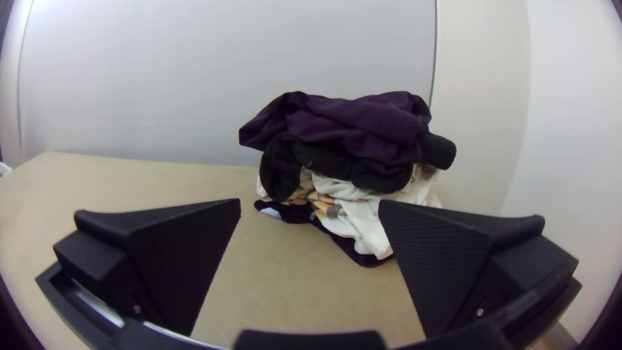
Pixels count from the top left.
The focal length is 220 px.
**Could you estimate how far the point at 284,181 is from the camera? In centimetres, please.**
28.8 centimetres

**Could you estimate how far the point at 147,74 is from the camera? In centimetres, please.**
47.3 centimetres

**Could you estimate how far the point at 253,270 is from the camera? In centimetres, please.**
23.0 centimetres

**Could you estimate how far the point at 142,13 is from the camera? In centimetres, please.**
41.1 centimetres

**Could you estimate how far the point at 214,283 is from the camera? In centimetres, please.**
19.9 centimetres

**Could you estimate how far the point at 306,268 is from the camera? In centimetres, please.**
24.6 centimetres

